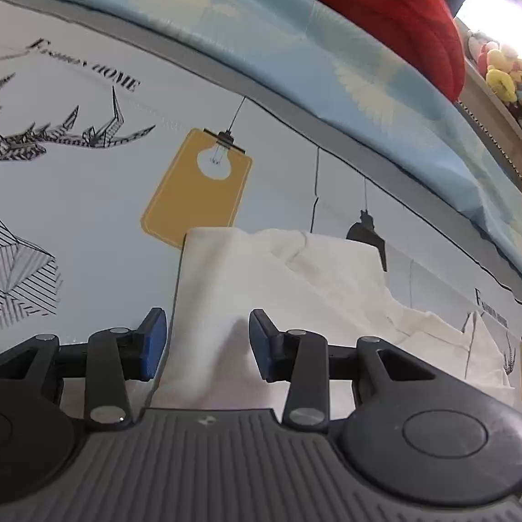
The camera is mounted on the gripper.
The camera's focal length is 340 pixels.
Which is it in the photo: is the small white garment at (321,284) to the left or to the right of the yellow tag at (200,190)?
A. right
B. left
A.
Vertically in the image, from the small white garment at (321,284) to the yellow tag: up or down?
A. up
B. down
A.
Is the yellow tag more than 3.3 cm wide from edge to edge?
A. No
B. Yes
B.
